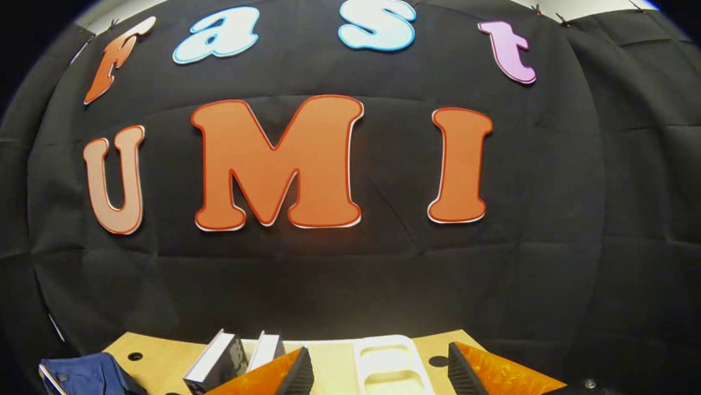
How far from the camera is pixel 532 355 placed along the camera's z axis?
0.596 m

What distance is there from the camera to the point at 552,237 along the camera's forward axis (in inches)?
23.39

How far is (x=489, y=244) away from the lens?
59.7 centimetres

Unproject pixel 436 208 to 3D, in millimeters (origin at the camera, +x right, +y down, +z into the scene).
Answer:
(187, 24, 568)

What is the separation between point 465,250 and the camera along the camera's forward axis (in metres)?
0.593

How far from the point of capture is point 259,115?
20.35 inches

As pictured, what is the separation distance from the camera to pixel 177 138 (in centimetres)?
50.0

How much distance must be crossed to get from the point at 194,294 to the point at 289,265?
0.920 feet

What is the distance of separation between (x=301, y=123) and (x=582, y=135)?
2.561 ft

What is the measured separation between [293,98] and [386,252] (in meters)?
0.429

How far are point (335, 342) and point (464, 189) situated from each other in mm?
452

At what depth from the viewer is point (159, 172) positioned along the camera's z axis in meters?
0.501

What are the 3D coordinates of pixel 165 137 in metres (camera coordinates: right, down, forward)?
(-0.422, -0.171, 0.494)

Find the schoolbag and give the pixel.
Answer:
(92, 391)

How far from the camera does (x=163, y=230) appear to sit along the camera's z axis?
520mm
